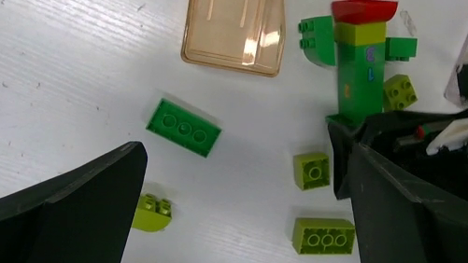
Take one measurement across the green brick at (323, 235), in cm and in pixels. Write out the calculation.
Actual size ≈ 3.7 cm
Edge pixels: (323, 219), (323, 254)
Apparent size = 254 − 219 = 35 px
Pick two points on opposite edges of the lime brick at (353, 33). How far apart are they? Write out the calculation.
Actual size ≈ 4.8 cm
Edge pixels: (334, 34), (386, 33)
Apparent size = √((386 − 334)² + (34 − 33)²) = 52 px
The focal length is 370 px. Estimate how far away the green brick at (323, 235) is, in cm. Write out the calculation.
Depth = focal length × actual size / apparent size = 370 × 3.7 / 35 = 39.1 cm
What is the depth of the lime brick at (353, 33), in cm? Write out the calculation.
Depth = focal length × actual size / apparent size = 370 × 4.8 / 52 = 34.2 cm
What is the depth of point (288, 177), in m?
0.390
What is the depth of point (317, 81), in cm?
38.2
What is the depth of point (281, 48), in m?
0.366
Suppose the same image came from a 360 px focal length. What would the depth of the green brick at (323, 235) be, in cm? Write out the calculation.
Depth = focal length × actual size / apparent size = 360 × 3.7 / 35 = 38.1 cm
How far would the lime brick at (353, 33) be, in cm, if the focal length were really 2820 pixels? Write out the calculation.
Depth = focal length × actual size / apparent size = 2820 × 4.8 / 52 = 260.3 cm
